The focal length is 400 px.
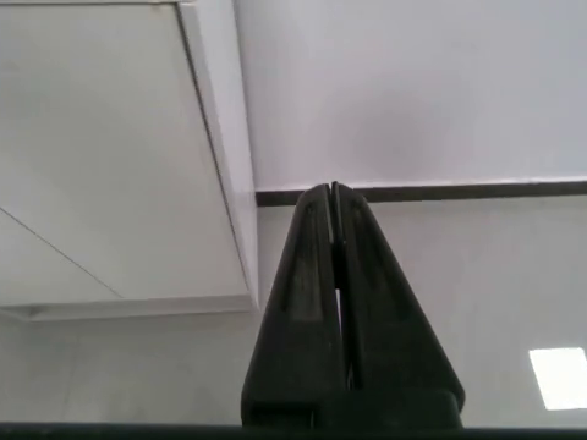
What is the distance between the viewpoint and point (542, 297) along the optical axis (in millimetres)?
1045

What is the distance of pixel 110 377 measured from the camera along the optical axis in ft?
3.115

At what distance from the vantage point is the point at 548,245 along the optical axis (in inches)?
43.74

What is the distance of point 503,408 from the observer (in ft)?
3.035

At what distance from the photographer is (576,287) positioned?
1.058 m

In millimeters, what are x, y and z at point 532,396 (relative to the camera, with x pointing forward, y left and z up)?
(941, -576, -426)

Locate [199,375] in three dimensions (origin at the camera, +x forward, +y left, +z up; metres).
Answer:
(0.954, 0.222, -0.371)

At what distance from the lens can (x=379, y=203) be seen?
1145mm

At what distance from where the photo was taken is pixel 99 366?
960 millimetres

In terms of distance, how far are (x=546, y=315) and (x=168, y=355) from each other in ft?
3.184

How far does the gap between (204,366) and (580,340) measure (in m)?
0.952

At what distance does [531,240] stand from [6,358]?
139.9 centimetres

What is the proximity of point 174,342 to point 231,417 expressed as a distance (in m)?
0.230

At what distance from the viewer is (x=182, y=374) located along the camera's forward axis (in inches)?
37.54

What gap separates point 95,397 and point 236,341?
34.1 centimetres

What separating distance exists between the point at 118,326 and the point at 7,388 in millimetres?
267

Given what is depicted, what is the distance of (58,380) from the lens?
3.097ft

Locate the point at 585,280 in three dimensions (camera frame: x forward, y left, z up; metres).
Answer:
(1.067, -0.800, -0.166)
